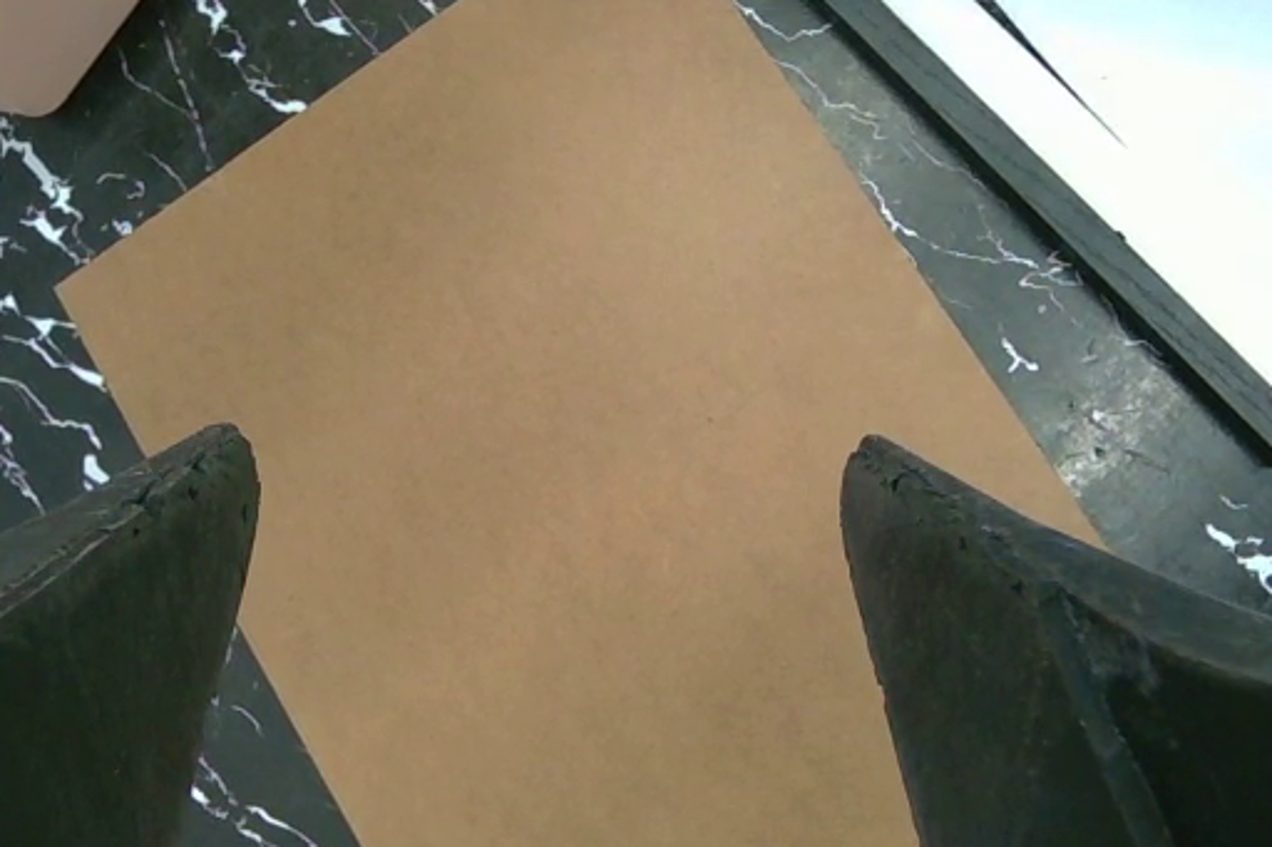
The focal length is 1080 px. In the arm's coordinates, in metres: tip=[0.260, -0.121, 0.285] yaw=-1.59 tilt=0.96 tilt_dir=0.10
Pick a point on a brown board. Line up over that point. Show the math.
Brown board: at (540, 301)
Going straight down, the gripper lands at: (669, 412)
Error right in the image ≈ -0.051 m
Error up in the image ≈ 0.043 m
Image right, in the arm's axes = (cos(yaw), sin(yaw)) = (cos(-1.59), sin(-1.59)) = (-0.019, -1.000)
Image up, in the arm's axes = (-sin(yaw), cos(yaw)) = (1.000, -0.019)
Move = error right · image right + error up · image up = -0.051 · (-0.019, -1.000) + 0.043 · (1.000, -0.019) = (0.044, 0.050) m
New position = tip + move = (0.260, -0.121) + (0.044, 0.050) = (0.304, -0.071) m
Distance to move = √(0.044² + 0.050²) = 0.067 m
Lined up before moving (within 0.02 m)? 0.067 ≥ 0.02, so no
